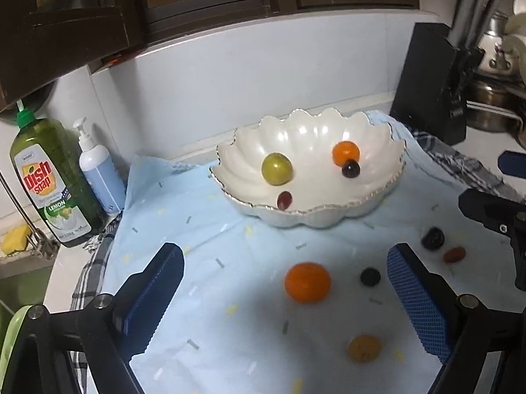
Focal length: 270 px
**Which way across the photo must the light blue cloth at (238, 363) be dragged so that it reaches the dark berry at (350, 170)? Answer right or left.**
right

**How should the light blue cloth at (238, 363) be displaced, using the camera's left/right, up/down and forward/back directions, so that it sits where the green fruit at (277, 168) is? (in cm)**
right: 3.2 cm, then up: 18.4 cm, then forward: 19.5 cm

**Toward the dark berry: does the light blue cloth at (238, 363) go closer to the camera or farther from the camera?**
farther

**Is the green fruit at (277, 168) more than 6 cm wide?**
no

